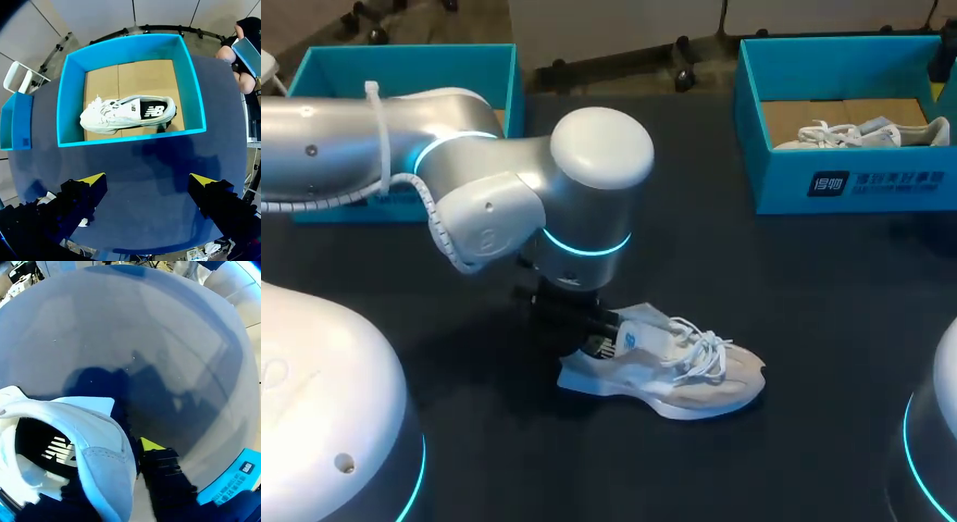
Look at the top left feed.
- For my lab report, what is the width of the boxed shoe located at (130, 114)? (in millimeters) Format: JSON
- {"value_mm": 79}
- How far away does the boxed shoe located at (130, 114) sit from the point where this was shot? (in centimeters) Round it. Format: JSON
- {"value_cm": 27}
